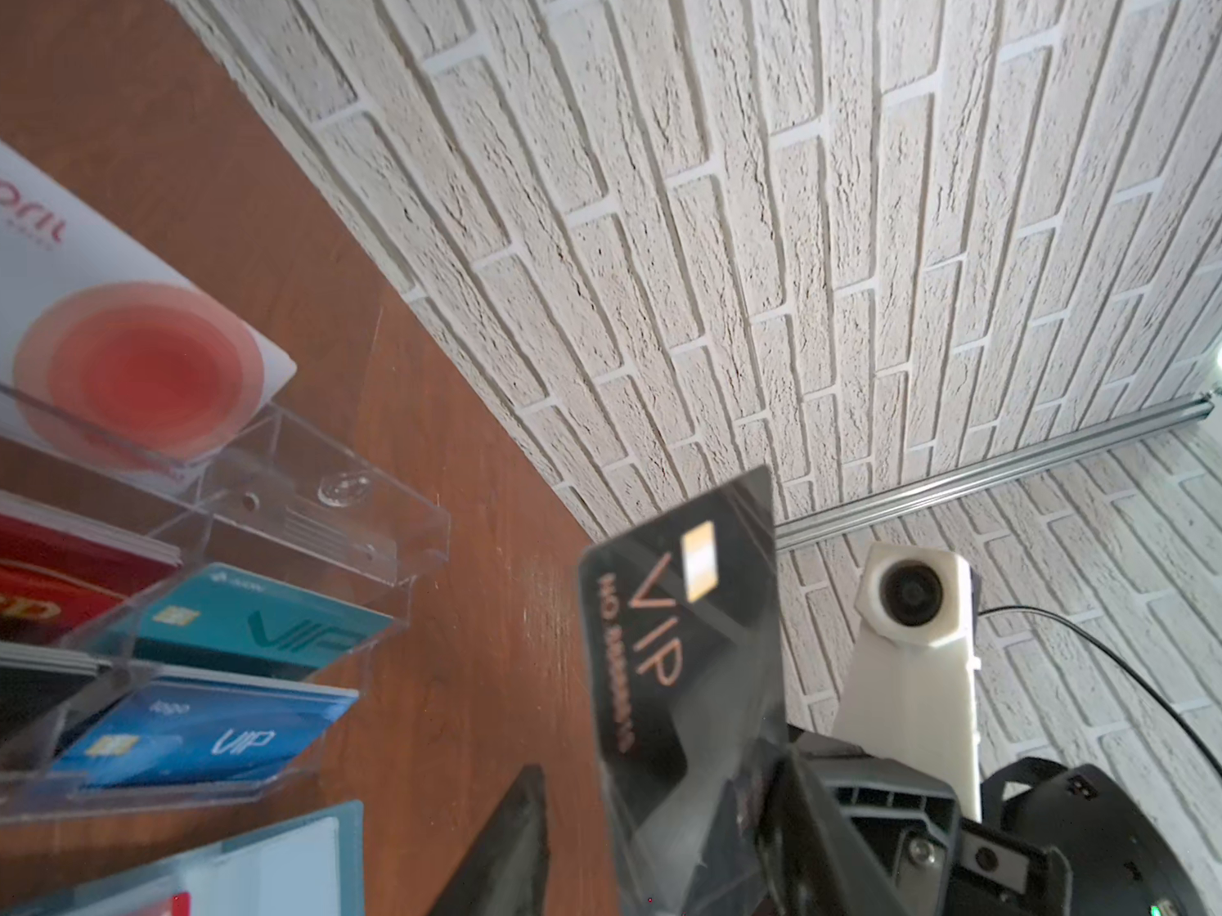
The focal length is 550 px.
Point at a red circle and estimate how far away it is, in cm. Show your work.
Location: (138, 356)
Endpoints: (113, 433), (177, 286)
Size in pixels = √((177 − 113)² + (433 − 286)²) = 160 px
True size ≈ 4.4 cm
Depth = focal length × true size ÷ size in pixels = 550 × 4.4 ÷ 160 = 15.1 cm
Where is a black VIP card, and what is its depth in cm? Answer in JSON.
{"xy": [678, 588], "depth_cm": 9.1}
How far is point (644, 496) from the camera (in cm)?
80.9
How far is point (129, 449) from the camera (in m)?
0.162
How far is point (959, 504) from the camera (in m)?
0.892
